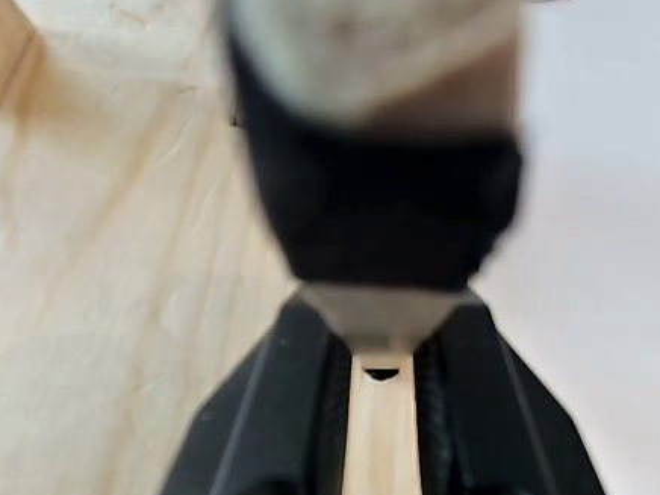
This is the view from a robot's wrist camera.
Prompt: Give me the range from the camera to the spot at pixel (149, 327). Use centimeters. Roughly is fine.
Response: 13 centimeters

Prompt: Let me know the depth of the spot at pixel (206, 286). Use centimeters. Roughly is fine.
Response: 13 centimeters

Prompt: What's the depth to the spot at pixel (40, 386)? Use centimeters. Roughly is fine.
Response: 12 centimeters

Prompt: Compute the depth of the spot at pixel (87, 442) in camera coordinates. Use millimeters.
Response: 115 millimeters

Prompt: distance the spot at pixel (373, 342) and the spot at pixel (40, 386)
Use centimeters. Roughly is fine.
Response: 9 centimeters

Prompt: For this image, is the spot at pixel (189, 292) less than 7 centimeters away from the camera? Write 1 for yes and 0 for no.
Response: 0

